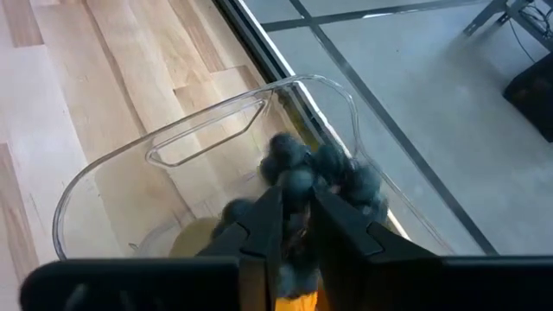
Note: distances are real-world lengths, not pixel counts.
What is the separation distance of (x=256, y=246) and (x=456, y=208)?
1.673 m

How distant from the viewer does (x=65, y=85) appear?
0.806ft

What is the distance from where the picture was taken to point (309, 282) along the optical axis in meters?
0.118

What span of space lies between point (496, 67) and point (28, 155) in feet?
9.334

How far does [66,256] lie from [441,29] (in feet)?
9.025

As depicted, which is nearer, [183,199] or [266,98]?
[183,199]

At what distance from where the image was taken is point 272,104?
11.79 inches

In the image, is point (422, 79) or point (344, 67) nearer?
point (344, 67)

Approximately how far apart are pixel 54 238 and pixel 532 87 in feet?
8.433

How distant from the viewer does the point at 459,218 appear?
139.9cm

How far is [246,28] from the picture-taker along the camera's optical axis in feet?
1.041

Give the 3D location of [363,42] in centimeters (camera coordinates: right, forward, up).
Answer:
(59.1, 187.4, 73.6)

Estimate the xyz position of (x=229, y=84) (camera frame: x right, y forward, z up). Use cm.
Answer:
(-4.8, 29.7, 7.2)

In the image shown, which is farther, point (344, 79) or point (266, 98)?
point (344, 79)

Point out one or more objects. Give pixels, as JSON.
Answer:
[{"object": "clear plastic bin", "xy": [203, 137]}]

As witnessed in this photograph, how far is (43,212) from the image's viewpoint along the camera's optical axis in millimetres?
196

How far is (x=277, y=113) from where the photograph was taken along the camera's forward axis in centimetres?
29.5

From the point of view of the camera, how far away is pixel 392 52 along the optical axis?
6.282 feet
